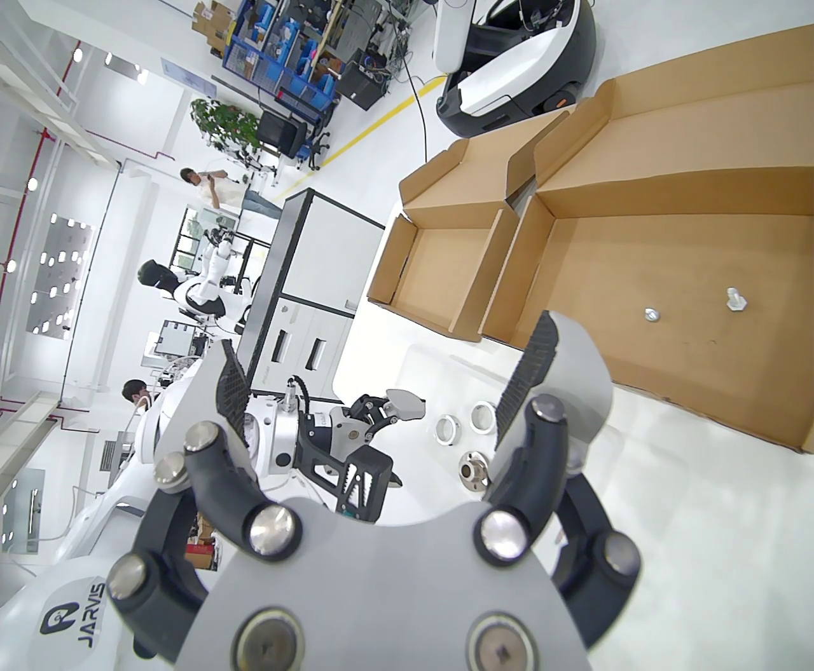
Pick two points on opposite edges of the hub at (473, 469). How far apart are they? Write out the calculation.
Actual size ≈ 5.7 cm
Edges: (472, 491), (474, 450)
Apparent size = √((474 - 472)² + (491 - 450)²) = 41 px
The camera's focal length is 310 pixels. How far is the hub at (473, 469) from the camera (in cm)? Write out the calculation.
Distance = focal length · actual size / apparent size = 310 · 5.7 / 41 = 43.1 cm
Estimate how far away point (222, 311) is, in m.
2.086
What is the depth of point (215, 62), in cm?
379.7
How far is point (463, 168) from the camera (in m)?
0.692
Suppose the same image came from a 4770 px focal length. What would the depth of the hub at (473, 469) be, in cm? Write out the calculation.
Distance = focal length · actual size / apparent size = 4770 · 5.7 / 41 = 663.1 cm
